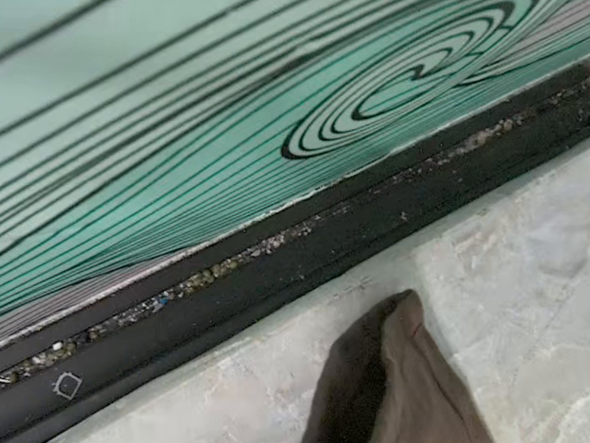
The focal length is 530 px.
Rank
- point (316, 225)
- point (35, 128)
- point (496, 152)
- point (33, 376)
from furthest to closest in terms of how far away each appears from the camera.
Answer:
point (496, 152)
point (316, 225)
point (33, 376)
point (35, 128)

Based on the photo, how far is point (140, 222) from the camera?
19.4 centimetres

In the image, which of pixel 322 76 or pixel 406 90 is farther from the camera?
pixel 406 90

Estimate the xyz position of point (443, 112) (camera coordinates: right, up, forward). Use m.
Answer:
(0.082, 0.054, 0.312)

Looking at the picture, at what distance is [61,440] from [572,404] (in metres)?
0.266

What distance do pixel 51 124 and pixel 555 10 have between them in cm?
19.6

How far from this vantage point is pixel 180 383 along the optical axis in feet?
0.785

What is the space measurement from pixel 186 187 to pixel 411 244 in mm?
144

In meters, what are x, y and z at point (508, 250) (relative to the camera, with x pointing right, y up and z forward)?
(0.116, -0.017, 0.301)

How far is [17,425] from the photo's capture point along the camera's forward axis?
255mm

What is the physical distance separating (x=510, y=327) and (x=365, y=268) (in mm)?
88

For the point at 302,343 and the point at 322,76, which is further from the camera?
the point at 302,343

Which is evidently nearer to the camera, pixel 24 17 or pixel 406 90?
pixel 24 17

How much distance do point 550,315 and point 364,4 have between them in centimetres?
23.7

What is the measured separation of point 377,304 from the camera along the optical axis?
0.893 ft

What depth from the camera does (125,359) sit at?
278 millimetres

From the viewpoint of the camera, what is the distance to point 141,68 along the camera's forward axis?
99 millimetres

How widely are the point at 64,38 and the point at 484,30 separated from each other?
5.97 inches

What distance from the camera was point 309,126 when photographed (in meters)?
0.193

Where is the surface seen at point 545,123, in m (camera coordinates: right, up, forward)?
(0.168, 0.059, 0.382)

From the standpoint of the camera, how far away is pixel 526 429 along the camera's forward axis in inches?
11.13

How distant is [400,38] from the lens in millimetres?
158

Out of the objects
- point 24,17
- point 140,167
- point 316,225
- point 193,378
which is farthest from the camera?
point 316,225
